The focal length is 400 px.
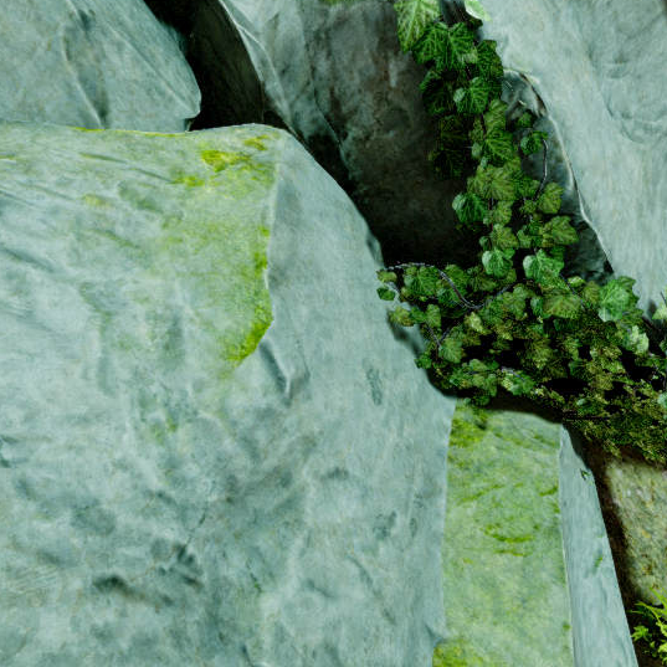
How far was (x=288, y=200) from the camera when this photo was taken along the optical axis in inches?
79.4

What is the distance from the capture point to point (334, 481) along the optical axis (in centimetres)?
193

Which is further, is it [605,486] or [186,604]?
[605,486]

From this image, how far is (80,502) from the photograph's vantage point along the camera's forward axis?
1.23m

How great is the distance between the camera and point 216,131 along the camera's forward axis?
218 cm

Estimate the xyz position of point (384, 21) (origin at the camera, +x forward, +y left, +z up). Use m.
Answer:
(1.84, -0.22, 1.35)

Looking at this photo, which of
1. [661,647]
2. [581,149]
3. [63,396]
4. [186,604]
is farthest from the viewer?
[661,647]

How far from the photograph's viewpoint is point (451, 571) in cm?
232

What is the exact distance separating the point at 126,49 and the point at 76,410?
6.03ft

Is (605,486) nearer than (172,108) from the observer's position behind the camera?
No

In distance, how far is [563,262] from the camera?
7.46 feet

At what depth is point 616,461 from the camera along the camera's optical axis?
335 cm

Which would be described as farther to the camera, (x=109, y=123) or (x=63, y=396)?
(x=109, y=123)

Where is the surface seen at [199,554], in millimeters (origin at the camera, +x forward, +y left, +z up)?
(1433, 507, -836)

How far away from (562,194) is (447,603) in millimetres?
2333

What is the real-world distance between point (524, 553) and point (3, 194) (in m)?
3.25

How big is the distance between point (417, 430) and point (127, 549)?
182 centimetres

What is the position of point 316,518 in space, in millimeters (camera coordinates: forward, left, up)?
(1774, 82, -856)

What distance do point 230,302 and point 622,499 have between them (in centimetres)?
366

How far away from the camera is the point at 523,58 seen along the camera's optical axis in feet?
6.12

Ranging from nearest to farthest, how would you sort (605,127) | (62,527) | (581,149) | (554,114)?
(62,527), (554,114), (581,149), (605,127)

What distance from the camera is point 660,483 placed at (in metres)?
3.23

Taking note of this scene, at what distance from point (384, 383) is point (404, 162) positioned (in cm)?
127
